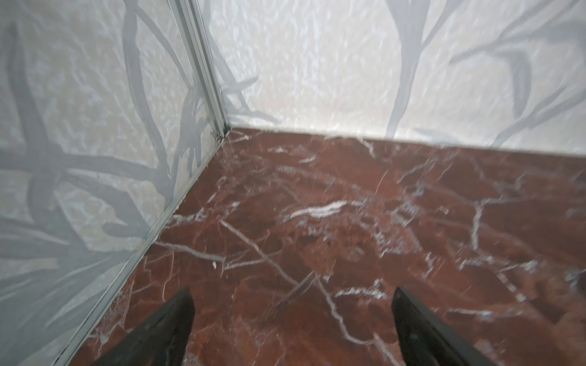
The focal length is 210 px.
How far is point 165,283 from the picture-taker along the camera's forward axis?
24.4 cm

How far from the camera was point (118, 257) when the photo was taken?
29.9 cm

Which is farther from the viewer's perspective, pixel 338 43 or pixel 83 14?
pixel 338 43

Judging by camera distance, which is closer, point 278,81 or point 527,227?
point 527,227

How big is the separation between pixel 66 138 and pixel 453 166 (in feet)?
1.80

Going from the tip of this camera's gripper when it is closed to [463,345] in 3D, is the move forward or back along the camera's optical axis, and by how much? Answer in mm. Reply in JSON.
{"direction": "back", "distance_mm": 33}

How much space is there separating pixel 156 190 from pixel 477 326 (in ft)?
1.50

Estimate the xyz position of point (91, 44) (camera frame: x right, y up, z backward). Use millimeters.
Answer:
(-238, 152, -243)

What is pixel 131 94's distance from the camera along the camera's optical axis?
0.29m

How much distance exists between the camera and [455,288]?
22.9cm

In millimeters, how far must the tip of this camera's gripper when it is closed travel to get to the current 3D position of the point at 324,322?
149

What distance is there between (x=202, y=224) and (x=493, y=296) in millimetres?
360

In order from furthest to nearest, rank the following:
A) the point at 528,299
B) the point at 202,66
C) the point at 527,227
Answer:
the point at 202,66
the point at 527,227
the point at 528,299

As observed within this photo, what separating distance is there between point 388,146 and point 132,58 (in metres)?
0.44

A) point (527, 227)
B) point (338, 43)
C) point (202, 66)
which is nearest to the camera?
point (527, 227)

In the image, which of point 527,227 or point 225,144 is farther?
point 225,144

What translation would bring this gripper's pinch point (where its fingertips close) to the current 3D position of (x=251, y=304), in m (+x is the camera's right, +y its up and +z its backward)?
(-0.044, -0.075, -0.132)

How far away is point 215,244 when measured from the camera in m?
0.28

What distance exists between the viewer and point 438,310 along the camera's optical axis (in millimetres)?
215

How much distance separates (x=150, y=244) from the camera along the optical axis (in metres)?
0.28

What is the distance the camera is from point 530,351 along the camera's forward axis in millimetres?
190

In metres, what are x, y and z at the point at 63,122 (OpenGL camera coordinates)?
(-0.252, 0.061, -0.225)

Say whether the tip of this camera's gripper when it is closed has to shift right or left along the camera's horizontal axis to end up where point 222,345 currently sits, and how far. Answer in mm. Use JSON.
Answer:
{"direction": "left", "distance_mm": 68}

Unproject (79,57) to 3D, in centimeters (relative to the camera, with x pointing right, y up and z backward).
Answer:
(-24.2, 13.3, -23.4)

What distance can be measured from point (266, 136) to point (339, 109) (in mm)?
164

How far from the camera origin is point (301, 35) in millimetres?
362

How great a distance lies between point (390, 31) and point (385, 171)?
0.21 m
